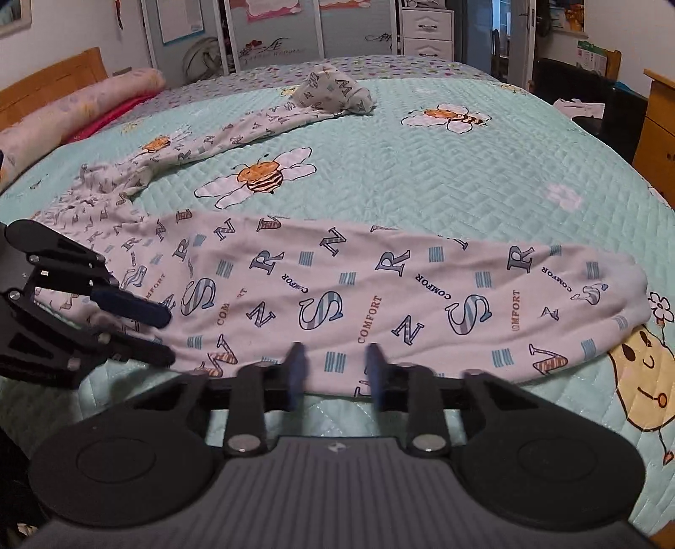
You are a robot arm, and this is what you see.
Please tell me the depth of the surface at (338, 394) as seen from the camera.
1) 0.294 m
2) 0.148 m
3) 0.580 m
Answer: 2
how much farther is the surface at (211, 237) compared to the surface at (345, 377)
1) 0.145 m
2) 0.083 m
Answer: 2
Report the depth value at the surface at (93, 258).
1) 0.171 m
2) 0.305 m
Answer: 1
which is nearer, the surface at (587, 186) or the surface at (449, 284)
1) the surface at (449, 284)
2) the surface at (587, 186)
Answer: 1
